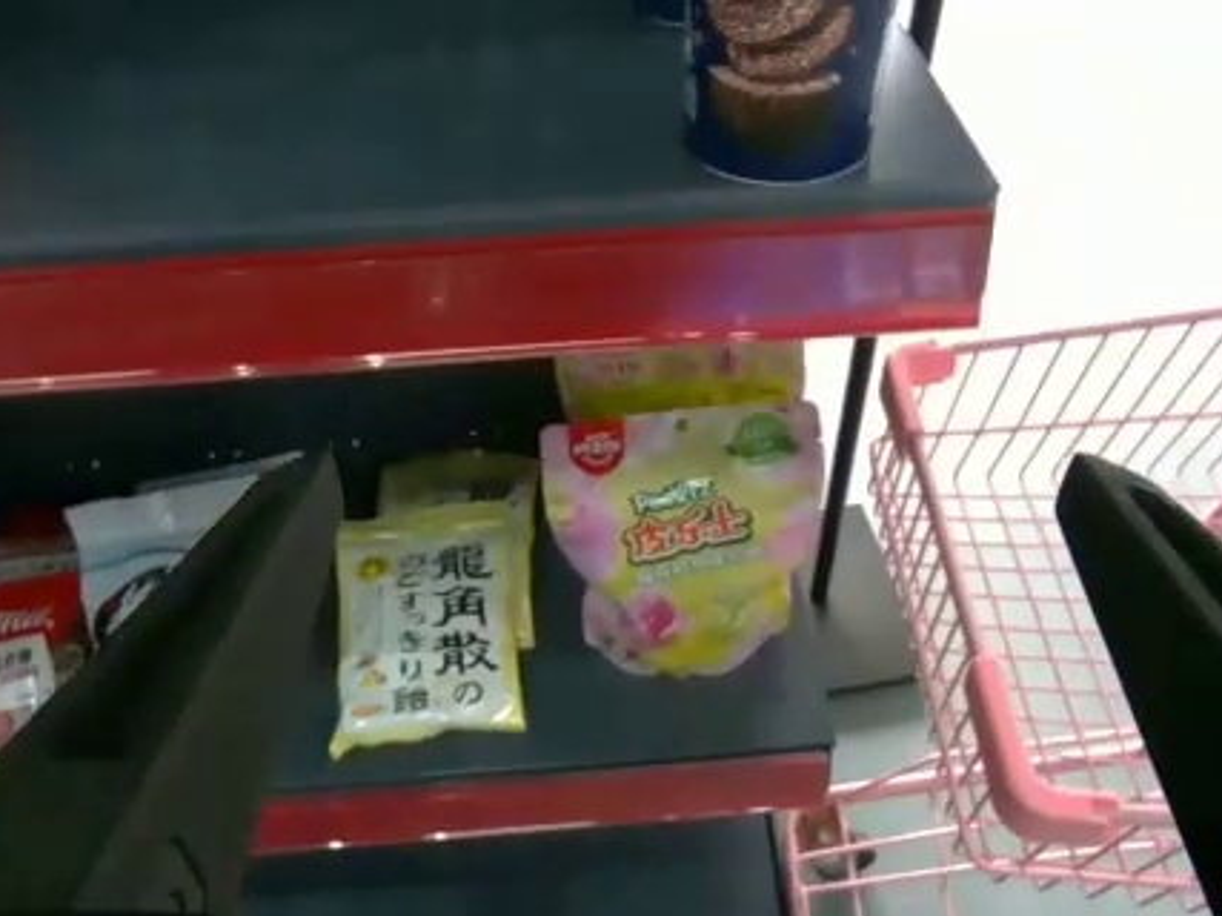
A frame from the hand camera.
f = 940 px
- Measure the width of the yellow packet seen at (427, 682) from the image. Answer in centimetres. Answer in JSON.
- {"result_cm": 12}
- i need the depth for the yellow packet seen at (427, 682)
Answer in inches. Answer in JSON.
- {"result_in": 26}
